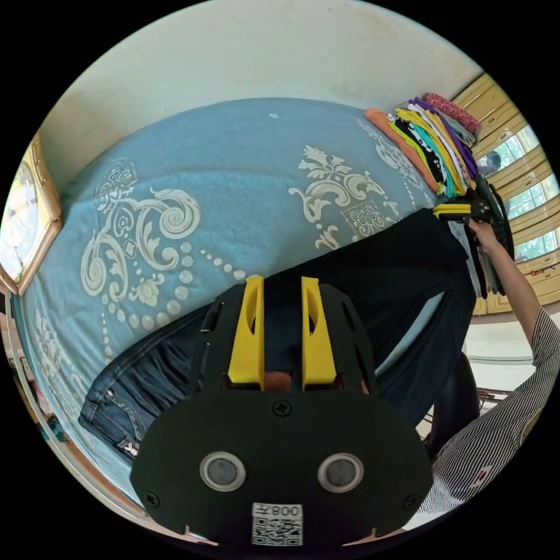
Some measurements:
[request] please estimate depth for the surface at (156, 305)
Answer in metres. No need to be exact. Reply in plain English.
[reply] The camera is separated from the surface at (156, 305) by 0.19 metres.
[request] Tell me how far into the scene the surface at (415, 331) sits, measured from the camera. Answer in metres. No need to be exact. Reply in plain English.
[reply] From the lens, the surface at (415, 331) is about 0.28 metres away.
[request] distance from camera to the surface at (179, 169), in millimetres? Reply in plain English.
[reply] The surface at (179, 169) has a depth from the camera of 220 millimetres.
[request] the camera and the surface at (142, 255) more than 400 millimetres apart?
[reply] no
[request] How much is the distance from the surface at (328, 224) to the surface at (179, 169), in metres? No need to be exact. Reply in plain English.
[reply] Straight-line distance, the surface at (328, 224) to the surface at (179, 169): 0.29 metres.
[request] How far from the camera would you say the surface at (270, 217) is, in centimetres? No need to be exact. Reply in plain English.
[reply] The camera sees the surface at (270, 217) at a depth of 25 centimetres.
